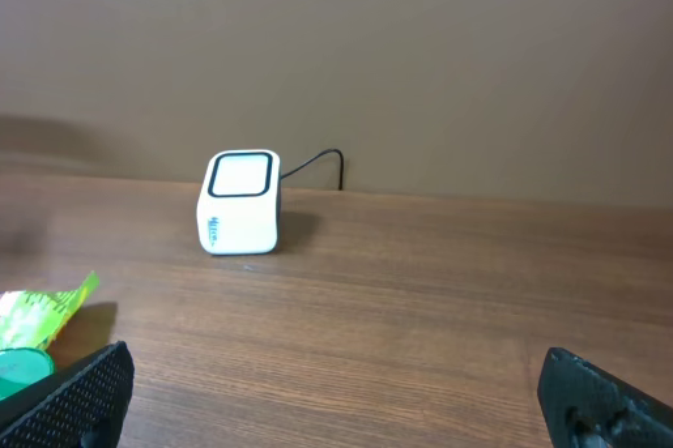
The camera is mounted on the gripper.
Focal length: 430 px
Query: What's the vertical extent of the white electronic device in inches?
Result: 3
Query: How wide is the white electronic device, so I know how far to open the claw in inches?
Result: 4
